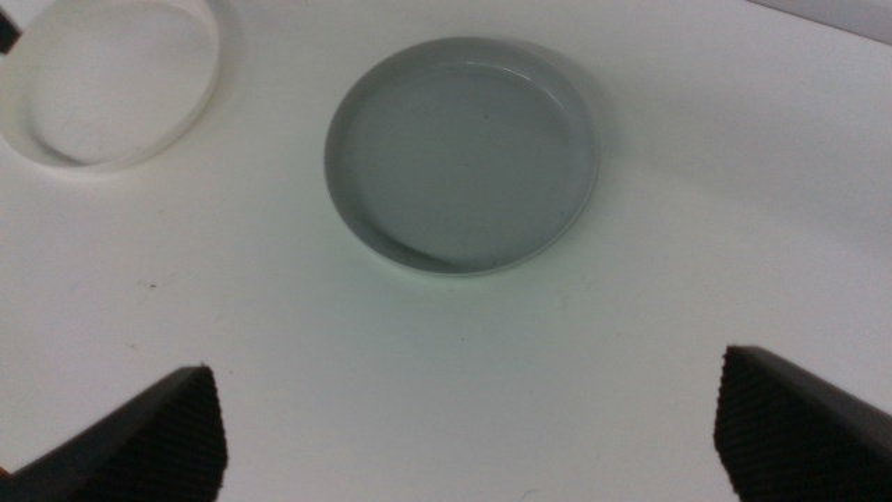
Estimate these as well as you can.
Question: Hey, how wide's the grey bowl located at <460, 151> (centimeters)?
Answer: 19 centimeters

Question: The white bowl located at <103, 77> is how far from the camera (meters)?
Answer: 0.50 meters

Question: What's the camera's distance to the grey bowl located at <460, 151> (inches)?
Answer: 18 inches

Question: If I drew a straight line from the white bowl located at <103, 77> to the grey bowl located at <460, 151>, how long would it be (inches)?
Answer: 12 inches

